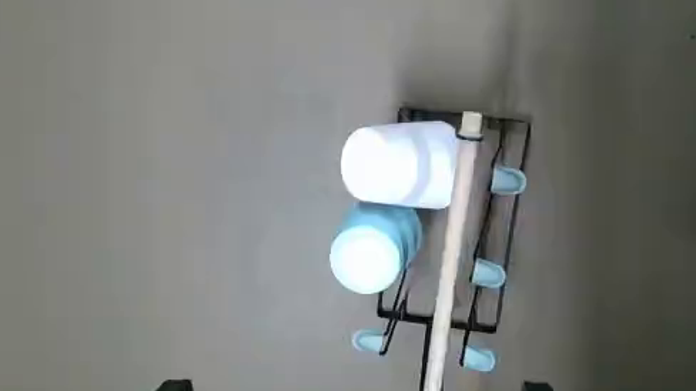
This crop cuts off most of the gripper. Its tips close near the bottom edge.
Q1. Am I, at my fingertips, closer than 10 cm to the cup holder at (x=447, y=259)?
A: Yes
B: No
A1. B

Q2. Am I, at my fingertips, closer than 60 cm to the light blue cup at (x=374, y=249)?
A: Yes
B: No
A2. A

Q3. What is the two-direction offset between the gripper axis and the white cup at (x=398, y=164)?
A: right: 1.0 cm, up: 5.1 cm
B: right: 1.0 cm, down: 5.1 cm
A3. A

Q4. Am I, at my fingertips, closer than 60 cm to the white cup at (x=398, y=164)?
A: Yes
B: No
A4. A

